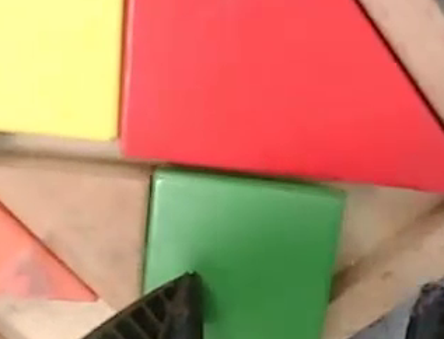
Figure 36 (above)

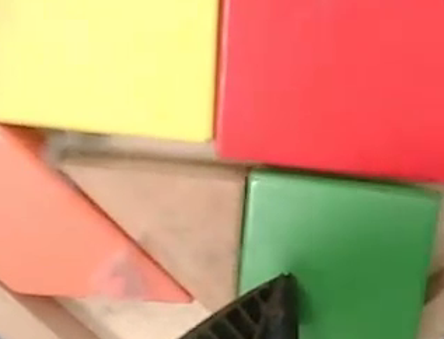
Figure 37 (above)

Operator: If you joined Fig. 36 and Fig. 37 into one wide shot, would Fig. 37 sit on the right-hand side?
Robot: no
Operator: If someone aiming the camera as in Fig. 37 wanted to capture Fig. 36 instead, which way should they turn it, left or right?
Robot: right
